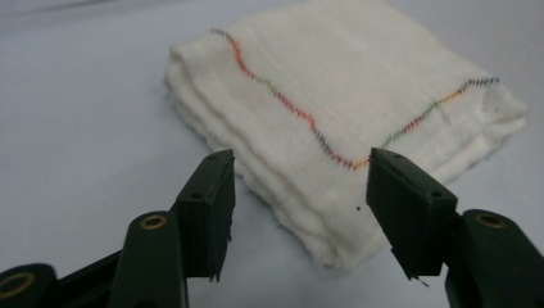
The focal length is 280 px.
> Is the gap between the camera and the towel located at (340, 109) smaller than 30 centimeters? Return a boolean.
true
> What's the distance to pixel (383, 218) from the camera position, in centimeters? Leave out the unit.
8.9
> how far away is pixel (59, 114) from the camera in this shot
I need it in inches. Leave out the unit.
5.8
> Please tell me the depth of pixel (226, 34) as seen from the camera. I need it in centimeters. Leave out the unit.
17.3
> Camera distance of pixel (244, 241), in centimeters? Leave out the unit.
13.0
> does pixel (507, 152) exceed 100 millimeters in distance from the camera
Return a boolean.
true
